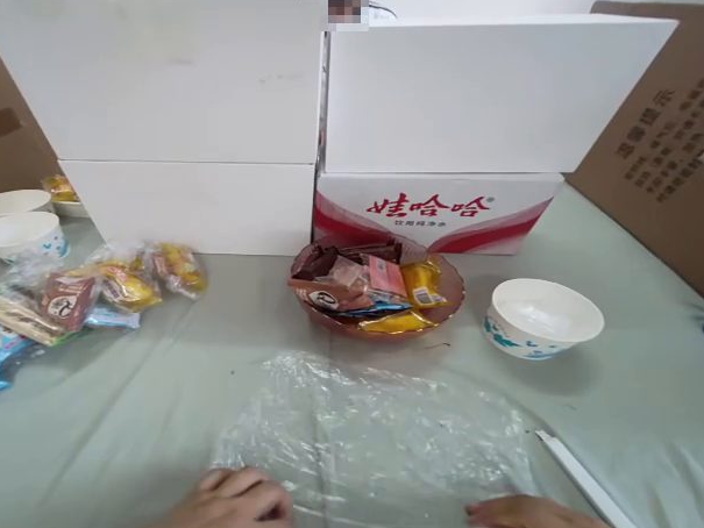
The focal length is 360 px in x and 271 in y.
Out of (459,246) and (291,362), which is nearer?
(291,362)

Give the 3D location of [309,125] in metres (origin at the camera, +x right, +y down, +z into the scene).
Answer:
(-0.052, -0.216, 0.409)

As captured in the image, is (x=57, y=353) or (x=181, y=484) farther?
(x=57, y=353)

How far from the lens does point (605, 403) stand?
1.543 feet

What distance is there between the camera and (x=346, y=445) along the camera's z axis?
396mm

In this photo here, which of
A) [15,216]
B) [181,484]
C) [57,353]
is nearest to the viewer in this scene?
[181,484]

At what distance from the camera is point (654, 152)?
69.4 centimetres

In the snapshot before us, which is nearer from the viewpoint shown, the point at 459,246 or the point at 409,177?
the point at 409,177

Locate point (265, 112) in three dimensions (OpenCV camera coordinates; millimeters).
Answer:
(-100, -229, 386)

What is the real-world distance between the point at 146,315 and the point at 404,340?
35.1 centimetres

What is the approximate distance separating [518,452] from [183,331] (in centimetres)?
40.6

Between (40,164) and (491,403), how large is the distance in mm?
913

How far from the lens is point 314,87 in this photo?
0.37 metres

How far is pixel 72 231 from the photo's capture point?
0.62 meters

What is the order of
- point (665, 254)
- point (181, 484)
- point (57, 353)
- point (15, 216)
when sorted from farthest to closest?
point (665, 254) > point (15, 216) > point (57, 353) > point (181, 484)

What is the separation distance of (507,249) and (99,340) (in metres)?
0.65

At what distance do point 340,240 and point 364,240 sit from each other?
0.123 feet

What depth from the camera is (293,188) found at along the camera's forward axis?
489 millimetres

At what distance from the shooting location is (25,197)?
55.8cm

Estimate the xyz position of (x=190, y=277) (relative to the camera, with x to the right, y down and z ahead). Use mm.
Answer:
(-235, 25, 498)

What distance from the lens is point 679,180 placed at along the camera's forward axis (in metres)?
0.66

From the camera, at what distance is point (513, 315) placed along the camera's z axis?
18.75 inches

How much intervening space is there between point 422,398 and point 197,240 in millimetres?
405
